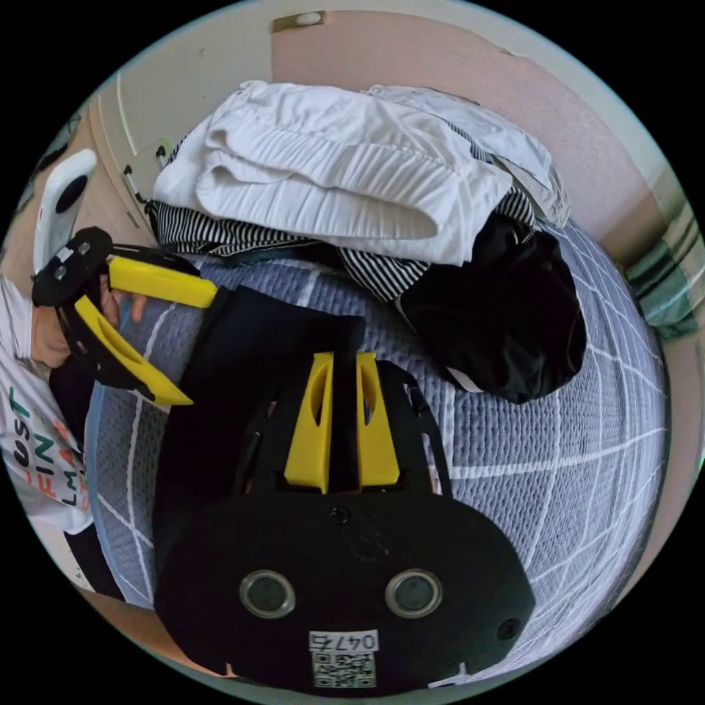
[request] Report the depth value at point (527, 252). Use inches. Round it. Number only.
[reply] 6
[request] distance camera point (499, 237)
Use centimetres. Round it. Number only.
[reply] 16
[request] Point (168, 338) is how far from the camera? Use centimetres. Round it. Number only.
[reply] 18
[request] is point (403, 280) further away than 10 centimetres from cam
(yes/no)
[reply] Yes.
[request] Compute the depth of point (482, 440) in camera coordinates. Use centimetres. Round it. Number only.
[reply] 17
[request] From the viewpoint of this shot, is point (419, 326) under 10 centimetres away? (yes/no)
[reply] No.
